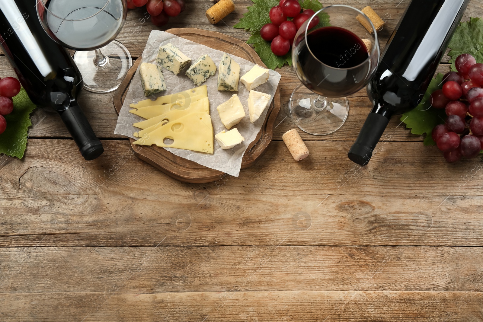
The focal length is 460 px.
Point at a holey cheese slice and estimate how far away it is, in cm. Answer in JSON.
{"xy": [183, 134], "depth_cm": 61.4}
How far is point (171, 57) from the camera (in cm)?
62.8
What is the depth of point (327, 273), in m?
0.603
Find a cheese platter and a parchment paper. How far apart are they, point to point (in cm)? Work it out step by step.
Cheese platter: at (197, 104), depth ≈ 62.5 cm
Parchment paper: at (214, 97), depth ≈ 63.9 cm
Gap in the image plane ≈ 2.5 cm
Depth gap = 63.9 - 62.5 = 1.4 cm
Total distance = sqrt(gap in the image plane^2 + depth gap^2) = sqrt(2.5^2 + 1.4^2) = 2.9 cm
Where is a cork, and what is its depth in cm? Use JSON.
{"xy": [295, 145], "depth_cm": 61.9}
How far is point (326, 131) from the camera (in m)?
0.642
